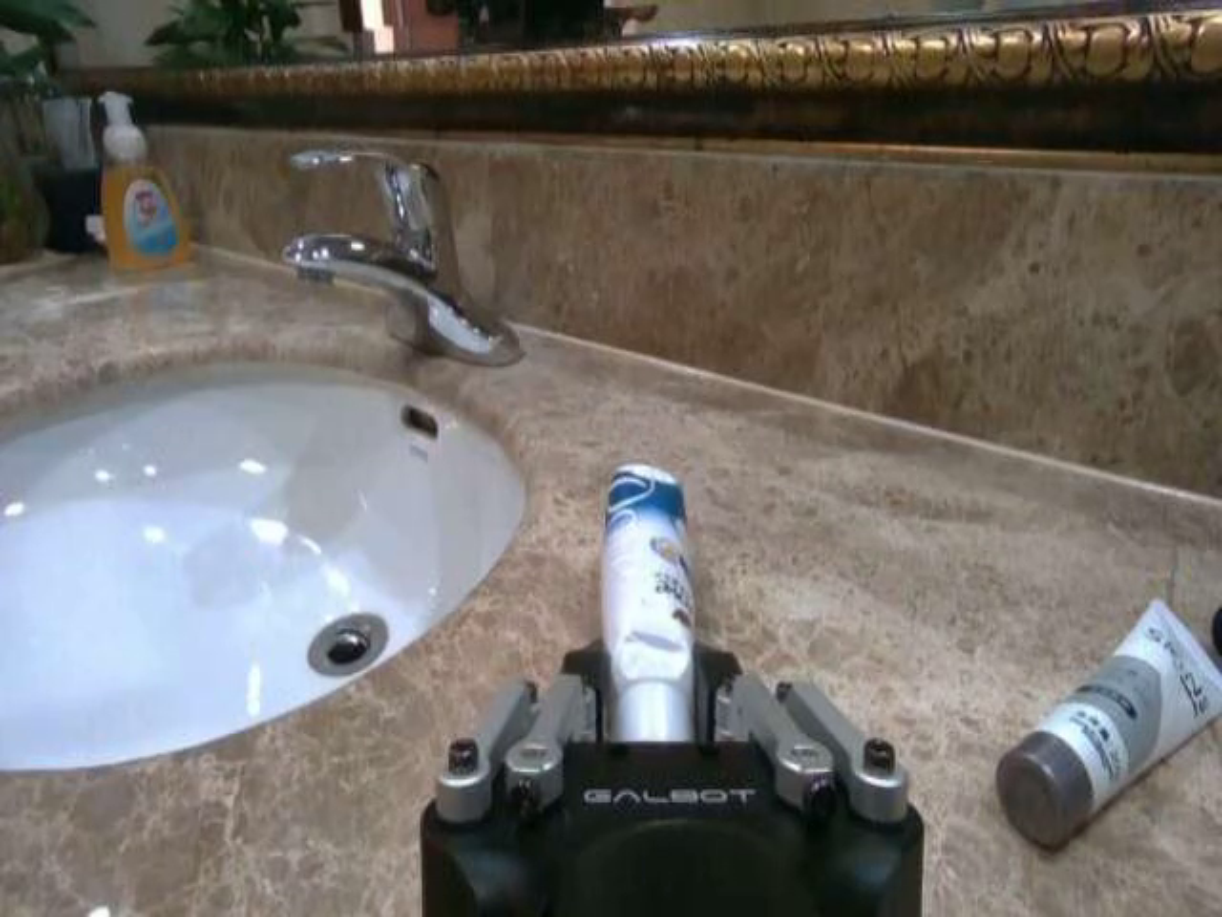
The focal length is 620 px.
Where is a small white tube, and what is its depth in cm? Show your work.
Position in the image: (644, 591)
Edges: (603, 605), (694, 602)
Apparent span = sqrt((694 - 603)^2 + (605 - 602)^2) = 91 px
Physical span ≈ 3.3 cm
Depth = focal length * physical span / apparent span = 620 * 3.3 / 91 = 22.5 cm
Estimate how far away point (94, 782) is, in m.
0.210
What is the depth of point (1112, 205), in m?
0.321
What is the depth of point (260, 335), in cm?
59.8
